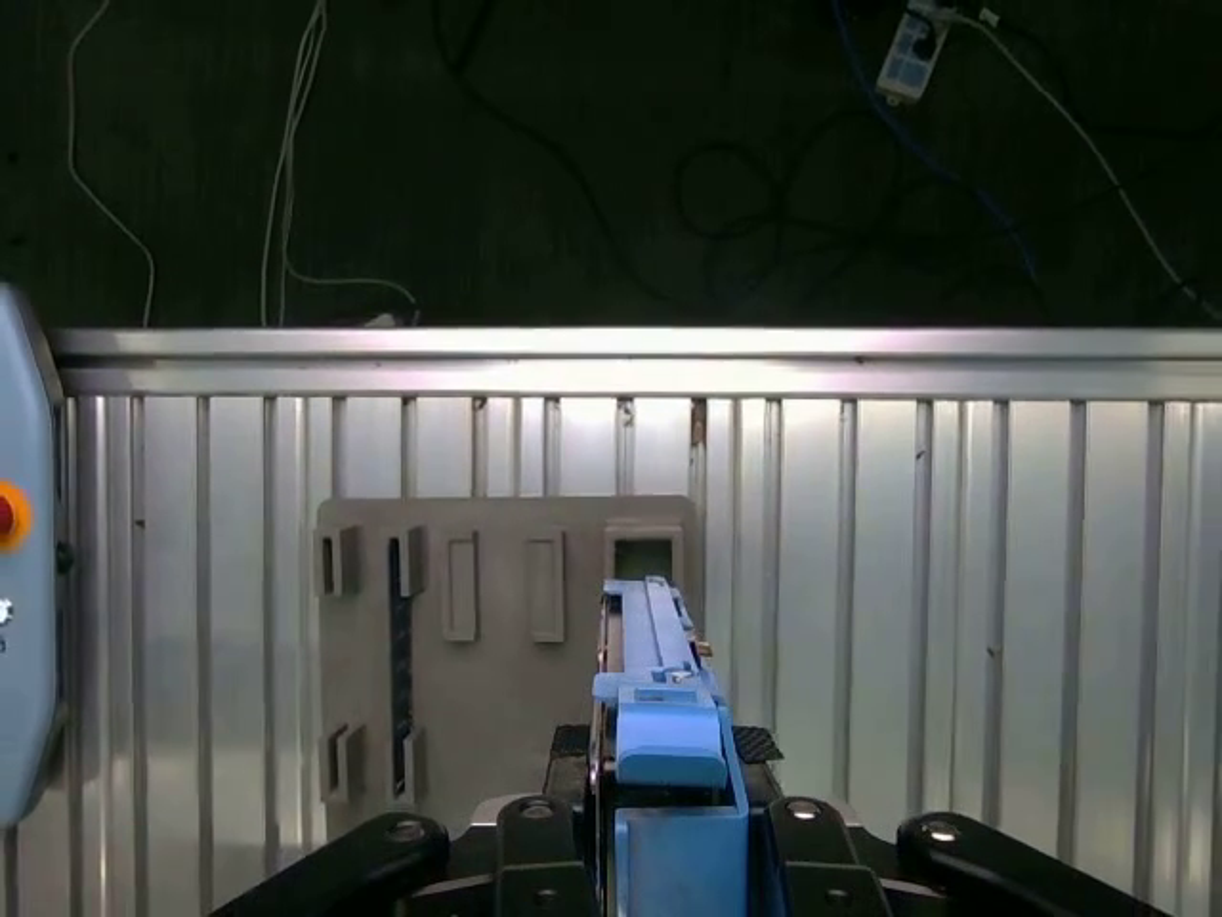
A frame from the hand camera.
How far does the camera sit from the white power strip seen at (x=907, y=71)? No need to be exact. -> 1184 millimetres
